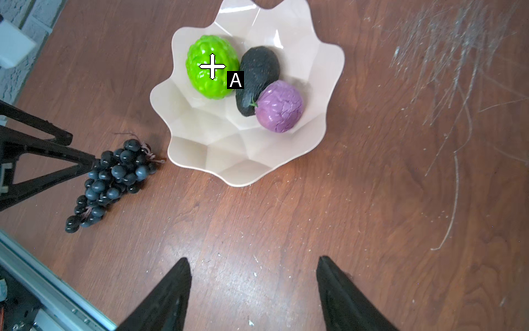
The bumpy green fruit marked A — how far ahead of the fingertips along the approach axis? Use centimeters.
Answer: 20.2
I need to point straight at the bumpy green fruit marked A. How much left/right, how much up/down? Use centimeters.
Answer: 5.1 to the left, 8.2 up
